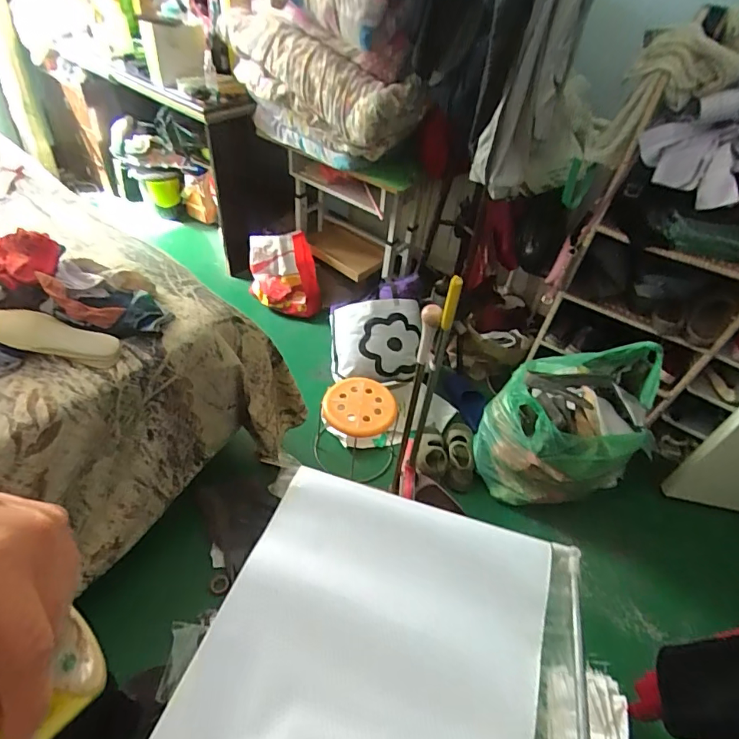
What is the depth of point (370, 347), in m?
1.640
